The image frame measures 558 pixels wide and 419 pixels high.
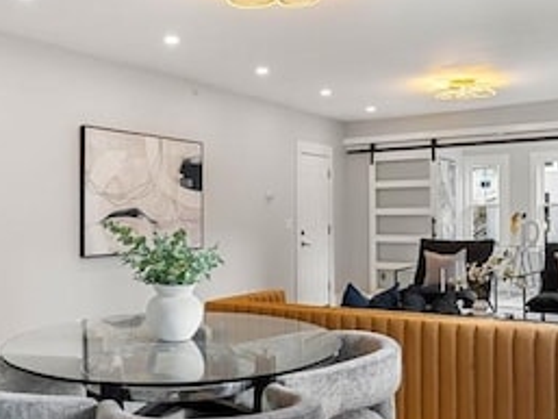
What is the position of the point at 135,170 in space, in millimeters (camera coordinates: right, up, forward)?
(-1154, 311, 5290)

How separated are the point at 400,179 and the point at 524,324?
18.6 ft

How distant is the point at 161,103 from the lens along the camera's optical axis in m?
5.66

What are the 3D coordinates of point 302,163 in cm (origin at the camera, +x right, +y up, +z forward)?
(24, 53, 792)

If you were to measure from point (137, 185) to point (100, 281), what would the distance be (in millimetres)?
825

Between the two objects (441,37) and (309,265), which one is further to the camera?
(309,265)

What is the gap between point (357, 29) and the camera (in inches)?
182

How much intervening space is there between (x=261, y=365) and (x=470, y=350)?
1.33 m

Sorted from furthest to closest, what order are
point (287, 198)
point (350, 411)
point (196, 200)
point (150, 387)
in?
point (287, 198) → point (196, 200) → point (350, 411) → point (150, 387)

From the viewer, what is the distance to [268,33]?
4.67m

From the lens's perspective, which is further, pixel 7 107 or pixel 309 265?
pixel 309 265

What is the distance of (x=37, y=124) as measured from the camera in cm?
449

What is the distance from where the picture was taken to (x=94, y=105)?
4.96 m

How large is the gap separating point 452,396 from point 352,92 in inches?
165

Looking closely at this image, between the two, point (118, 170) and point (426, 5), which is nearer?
point (426, 5)

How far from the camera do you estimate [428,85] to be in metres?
6.63

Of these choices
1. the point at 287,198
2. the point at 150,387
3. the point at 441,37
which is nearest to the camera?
the point at 150,387

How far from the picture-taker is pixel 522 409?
311 centimetres

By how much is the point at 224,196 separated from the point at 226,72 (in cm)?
126

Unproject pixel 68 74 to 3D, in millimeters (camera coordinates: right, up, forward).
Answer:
(-1533, 975, 4749)

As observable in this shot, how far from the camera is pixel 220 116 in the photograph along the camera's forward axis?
6.44m

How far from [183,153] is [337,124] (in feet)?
11.2

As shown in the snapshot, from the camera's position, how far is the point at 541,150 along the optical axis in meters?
8.01
